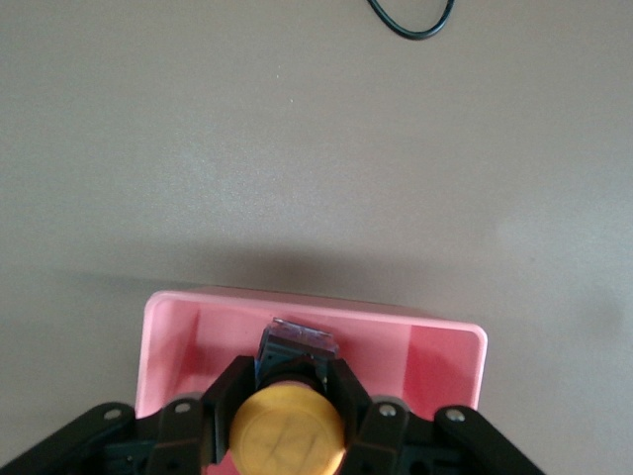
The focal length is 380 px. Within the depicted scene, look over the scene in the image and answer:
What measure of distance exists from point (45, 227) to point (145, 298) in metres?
0.068

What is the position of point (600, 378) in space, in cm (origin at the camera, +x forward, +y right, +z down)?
(25.2, 18.7, 9.3)

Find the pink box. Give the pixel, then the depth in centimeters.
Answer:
(316, 308), 16.4 centimeters

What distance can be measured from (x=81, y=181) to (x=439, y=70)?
0.221 metres

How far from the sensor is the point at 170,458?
0.089 metres

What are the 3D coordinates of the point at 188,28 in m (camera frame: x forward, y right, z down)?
(0.218, -0.075, -0.121)

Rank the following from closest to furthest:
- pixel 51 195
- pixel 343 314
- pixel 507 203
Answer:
pixel 343 314 < pixel 51 195 < pixel 507 203

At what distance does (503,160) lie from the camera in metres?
0.241

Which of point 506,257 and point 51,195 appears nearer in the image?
point 51,195

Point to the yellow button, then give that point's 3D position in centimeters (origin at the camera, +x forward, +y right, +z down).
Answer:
(287, 430), at (12.8, -1.1, 6.5)

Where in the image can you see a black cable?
[412, 36]

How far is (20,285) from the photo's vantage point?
21.1 centimetres

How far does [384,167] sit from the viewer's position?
232 mm

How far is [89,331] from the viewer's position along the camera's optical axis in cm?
21.6

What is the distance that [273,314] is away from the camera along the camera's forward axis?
225 millimetres

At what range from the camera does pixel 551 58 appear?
9.55 inches

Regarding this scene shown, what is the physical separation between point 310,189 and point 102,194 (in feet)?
0.387

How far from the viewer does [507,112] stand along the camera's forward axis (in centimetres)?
24.0

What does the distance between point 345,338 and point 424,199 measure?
9.8cm

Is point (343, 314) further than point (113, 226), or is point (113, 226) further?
point (113, 226)
